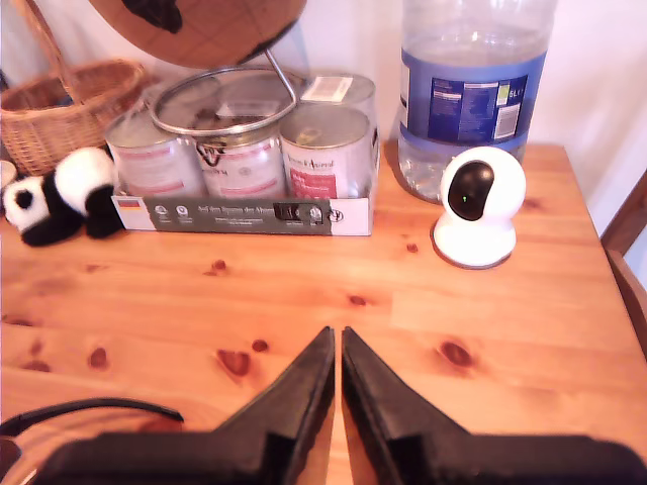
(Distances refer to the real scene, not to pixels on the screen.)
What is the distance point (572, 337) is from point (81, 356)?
1.487ft

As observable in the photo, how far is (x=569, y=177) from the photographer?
0.607 meters

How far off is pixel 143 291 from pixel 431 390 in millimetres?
317

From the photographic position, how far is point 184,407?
0.385m

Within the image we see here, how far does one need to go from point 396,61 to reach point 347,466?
19.96 inches

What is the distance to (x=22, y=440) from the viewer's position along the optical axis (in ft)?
1.219

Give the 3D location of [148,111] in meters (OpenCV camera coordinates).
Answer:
(-0.222, -0.163, 0.560)

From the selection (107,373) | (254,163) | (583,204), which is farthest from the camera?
(583,204)

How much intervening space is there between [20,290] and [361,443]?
546mm

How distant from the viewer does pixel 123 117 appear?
553 mm

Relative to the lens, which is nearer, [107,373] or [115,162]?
[107,373]

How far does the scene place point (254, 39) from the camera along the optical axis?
0.467 metres

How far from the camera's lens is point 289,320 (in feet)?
1.479

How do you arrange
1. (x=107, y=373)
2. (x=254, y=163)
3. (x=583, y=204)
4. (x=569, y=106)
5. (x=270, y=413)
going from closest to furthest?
(x=270, y=413) → (x=107, y=373) → (x=254, y=163) → (x=583, y=204) → (x=569, y=106)

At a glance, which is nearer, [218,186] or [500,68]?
[500,68]

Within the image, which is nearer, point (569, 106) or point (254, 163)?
point (254, 163)

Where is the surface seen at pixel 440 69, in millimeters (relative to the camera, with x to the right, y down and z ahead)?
(113, -181, 472)

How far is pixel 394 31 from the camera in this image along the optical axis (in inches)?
23.58

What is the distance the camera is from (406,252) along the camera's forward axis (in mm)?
517

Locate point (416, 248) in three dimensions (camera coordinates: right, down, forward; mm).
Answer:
(98, 3, 522)

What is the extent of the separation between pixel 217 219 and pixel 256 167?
91 millimetres

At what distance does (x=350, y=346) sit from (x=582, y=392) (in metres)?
0.335

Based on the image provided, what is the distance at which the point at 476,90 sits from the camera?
18.52 inches
